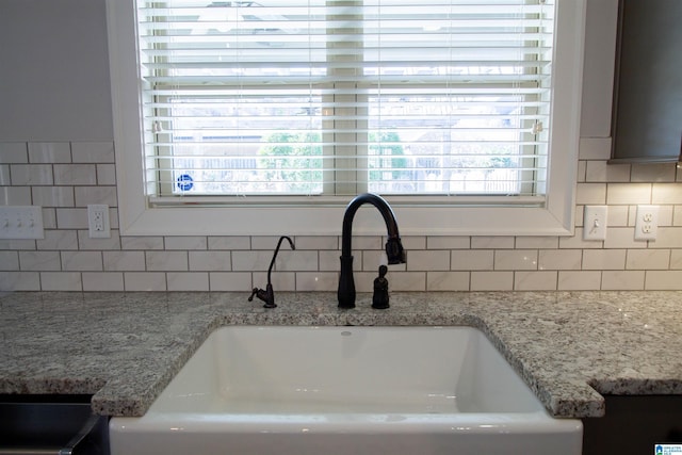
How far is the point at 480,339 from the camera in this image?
113 cm

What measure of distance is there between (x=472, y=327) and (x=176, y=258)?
3.26 feet

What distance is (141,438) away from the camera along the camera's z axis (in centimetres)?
71

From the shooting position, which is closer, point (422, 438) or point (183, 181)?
point (422, 438)

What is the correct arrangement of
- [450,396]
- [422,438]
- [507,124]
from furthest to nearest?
1. [507,124]
2. [450,396]
3. [422,438]

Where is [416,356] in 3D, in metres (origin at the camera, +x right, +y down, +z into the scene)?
(0.22, 0.37, 1.18)

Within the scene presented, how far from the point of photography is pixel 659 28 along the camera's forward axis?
114 centimetres

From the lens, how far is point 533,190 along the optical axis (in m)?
1.45

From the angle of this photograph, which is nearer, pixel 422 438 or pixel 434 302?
pixel 422 438

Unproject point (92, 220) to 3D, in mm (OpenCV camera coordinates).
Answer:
(-853, -26, 1396)

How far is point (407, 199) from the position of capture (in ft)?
4.63

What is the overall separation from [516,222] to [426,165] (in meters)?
0.36

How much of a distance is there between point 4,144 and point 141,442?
4.00ft

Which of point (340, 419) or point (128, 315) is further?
point (128, 315)

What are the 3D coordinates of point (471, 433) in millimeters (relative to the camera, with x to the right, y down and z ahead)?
(226, 357, 706)

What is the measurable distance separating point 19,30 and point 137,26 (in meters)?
0.38

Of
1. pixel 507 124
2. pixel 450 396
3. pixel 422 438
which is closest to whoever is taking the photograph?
pixel 422 438

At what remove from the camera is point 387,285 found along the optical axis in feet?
4.07

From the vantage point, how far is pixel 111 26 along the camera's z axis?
132cm

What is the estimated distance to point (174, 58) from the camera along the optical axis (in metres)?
1.41

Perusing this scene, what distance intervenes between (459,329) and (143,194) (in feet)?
3.68

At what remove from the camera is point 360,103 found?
1380mm

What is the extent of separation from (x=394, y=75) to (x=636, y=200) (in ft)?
2.99
